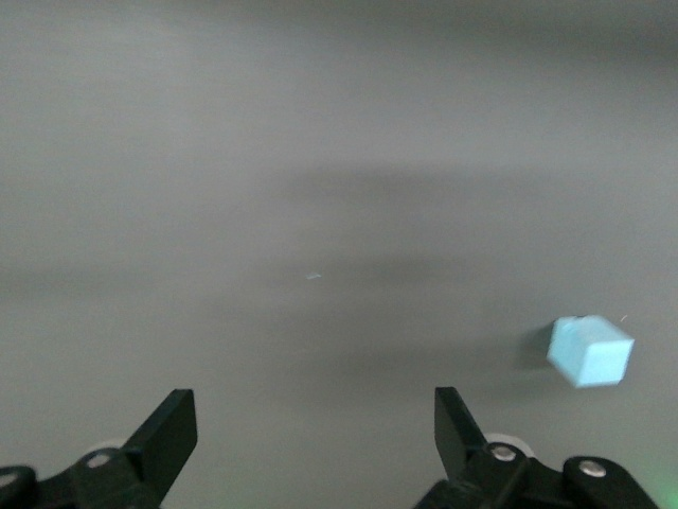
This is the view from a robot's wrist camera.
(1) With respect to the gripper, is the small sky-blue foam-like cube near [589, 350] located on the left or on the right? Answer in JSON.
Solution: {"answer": "right"}
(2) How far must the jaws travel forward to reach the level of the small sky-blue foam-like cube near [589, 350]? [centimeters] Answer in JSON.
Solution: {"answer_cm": 30.2}
